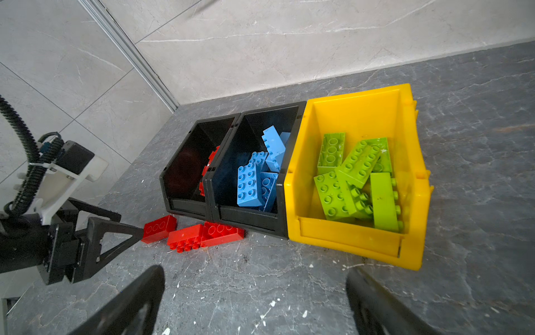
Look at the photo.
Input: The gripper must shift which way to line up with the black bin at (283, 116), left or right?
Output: right
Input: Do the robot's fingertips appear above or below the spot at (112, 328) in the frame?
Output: above
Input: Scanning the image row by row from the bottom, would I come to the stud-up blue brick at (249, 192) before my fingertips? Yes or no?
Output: no
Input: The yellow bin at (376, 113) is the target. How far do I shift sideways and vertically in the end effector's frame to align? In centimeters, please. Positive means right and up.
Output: (+16.0, +3.6)
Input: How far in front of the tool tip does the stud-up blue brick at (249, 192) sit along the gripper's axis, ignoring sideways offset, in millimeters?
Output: 157
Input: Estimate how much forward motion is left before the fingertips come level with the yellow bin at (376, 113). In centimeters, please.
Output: 18.5
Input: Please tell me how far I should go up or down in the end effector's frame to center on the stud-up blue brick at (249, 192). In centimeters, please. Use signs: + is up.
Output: -6.0
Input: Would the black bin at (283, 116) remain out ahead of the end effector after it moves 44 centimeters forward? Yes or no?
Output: no
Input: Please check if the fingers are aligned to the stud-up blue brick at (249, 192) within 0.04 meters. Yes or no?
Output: no
